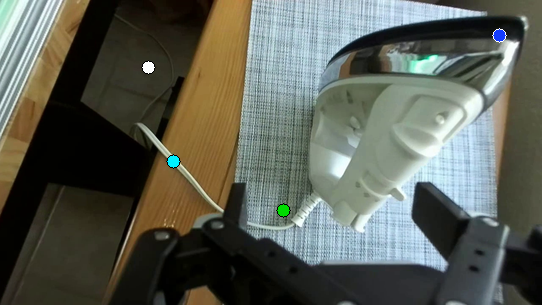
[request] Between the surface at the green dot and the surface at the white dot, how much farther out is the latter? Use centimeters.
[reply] 61.3 cm.
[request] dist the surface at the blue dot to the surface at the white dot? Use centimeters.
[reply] It comes to 99.3 cm.
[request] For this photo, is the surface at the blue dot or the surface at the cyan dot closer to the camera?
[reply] the surface at the blue dot
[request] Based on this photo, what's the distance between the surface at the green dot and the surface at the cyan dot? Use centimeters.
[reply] ~13.9 cm
